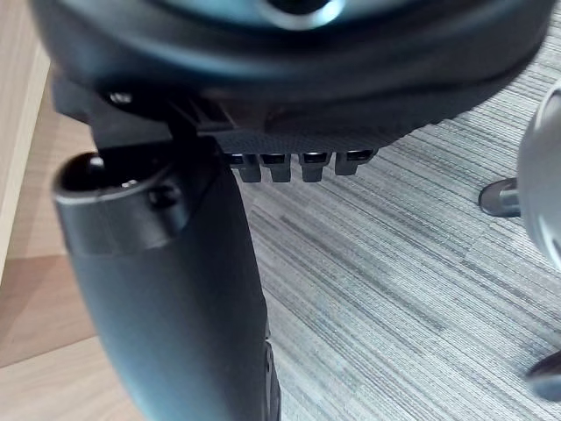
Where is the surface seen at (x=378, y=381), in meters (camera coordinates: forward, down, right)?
(0.603, 0.383, 0.210)

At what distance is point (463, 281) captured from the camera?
52.7 cm

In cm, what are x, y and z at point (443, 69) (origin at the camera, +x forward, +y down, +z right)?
(4.3, -2.4, 2.6)

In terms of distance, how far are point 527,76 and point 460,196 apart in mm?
245

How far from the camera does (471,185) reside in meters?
0.52

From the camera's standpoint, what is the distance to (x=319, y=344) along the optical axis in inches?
26.28

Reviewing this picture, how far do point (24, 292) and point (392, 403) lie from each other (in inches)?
35.50

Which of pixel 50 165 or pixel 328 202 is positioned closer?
pixel 50 165

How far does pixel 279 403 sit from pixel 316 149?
10.7cm

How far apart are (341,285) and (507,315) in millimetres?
320

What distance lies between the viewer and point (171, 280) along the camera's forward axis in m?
0.05

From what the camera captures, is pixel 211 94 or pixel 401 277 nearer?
pixel 211 94

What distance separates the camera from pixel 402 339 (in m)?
0.58

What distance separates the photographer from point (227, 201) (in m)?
0.06

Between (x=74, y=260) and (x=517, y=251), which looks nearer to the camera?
(x=74, y=260)

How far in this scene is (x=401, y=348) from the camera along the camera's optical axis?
58.1 centimetres

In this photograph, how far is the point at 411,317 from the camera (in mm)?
572

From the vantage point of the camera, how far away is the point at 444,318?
0.54m

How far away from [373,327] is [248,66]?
0.67 metres

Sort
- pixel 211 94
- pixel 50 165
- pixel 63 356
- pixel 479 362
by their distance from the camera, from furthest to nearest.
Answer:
pixel 63 356 > pixel 479 362 > pixel 50 165 > pixel 211 94

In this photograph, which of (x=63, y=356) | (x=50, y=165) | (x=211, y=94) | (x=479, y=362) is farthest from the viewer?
(x=63, y=356)

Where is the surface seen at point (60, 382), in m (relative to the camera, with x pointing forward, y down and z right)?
(0.588, 0.384, -0.512)
